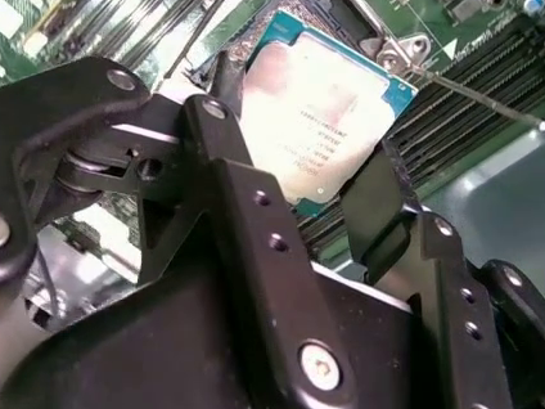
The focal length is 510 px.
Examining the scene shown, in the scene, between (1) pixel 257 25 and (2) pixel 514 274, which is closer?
(2) pixel 514 274

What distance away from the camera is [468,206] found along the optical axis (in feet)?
0.741

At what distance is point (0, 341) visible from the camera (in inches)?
2.45

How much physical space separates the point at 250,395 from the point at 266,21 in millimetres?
161

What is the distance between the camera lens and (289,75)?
0.134m

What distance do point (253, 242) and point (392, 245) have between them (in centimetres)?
5.8

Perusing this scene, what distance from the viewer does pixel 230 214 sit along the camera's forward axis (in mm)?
81

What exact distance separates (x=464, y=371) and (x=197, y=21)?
0.535 ft

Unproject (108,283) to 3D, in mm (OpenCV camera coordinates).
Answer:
(-97, 46, 303)

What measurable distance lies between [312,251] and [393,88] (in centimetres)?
13.2

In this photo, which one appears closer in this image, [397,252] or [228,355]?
[228,355]

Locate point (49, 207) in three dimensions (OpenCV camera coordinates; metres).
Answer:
(-0.042, 0.001, 0.094)

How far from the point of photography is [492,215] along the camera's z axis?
21.3 centimetres

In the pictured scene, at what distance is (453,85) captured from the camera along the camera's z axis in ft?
0.680

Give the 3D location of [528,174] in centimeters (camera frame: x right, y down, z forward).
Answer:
(10.8, -1.3, 21.4)

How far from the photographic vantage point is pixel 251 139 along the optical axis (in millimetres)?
144

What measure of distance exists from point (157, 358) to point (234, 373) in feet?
0.034

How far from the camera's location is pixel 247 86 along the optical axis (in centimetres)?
13.5

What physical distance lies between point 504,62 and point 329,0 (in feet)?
0.248

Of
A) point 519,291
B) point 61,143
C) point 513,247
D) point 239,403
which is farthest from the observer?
point 513,247

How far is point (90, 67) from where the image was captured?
0.102m

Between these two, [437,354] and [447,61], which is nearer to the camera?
[437,354]

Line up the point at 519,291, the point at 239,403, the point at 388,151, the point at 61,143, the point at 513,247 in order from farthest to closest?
1. the point at 513,247
2. the point at 388,151
3. the point at 519,291
4. the point at 61,143
5. the point at 239,403
